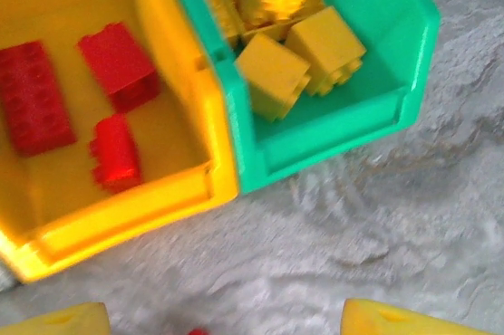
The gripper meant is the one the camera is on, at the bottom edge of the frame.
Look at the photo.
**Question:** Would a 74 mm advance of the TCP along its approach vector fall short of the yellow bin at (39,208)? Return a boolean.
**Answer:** True

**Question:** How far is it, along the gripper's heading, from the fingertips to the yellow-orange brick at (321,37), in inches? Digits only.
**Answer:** 6.7

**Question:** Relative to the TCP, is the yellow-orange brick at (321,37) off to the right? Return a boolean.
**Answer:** True

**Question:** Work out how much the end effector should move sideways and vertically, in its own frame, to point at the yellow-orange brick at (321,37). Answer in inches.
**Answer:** right 2.4 and up 2.4

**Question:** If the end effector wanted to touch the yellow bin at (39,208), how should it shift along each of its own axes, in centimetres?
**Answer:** left 10.8, down 2.9 and forward 11.2

